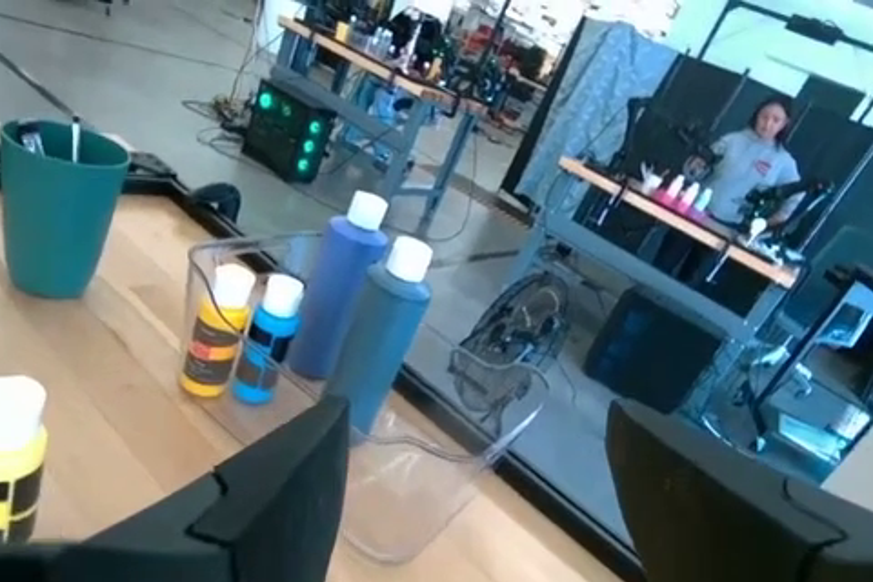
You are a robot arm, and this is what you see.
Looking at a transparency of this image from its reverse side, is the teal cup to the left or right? right
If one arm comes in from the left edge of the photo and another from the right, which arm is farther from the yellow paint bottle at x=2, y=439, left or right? right
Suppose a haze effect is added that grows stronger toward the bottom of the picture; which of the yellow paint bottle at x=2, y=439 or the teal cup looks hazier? the yellow paint bottle
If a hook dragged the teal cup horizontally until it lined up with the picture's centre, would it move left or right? right
